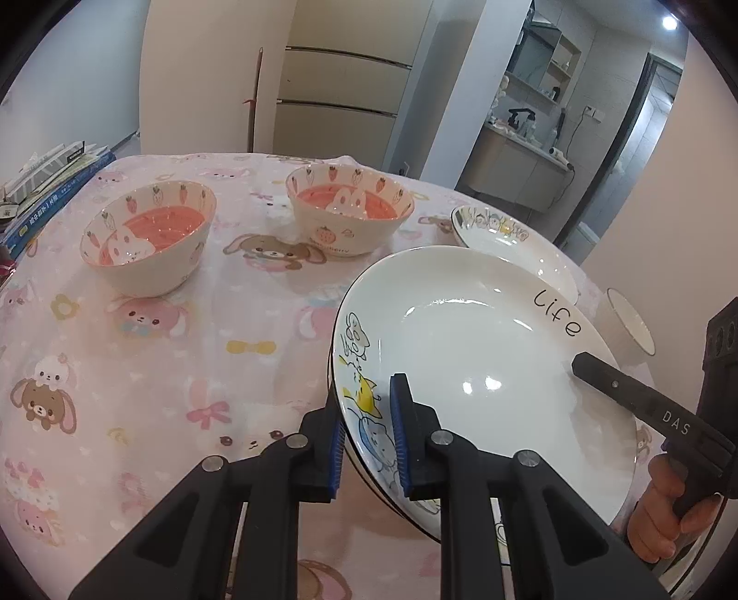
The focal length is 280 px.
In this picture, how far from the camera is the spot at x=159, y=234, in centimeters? 20.6 centimeters
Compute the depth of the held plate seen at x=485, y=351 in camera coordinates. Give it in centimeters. 17.7 centimeters
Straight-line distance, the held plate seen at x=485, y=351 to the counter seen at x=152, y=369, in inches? 8.9 inches
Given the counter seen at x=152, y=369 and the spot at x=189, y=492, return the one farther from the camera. the counter seen at x=152, y=369
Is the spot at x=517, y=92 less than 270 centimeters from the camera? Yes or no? yes
